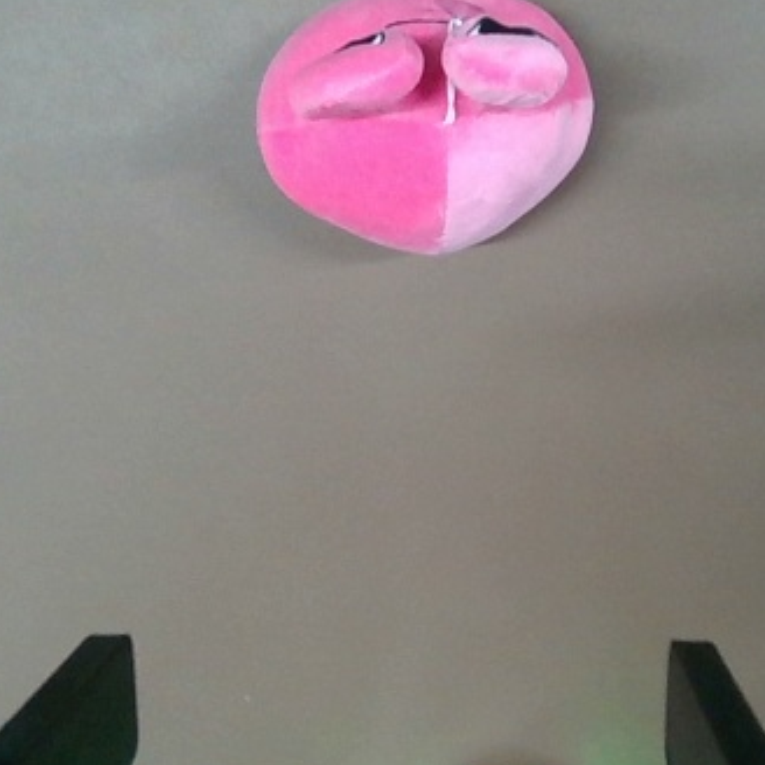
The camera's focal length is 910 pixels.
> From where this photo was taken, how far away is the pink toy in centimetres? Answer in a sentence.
The camera sees the pink toy at a depth of 41.9 centimeters.
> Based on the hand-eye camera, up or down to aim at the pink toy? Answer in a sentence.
For the fingers to point right at the pink toy, the wrist-cam view says move up.
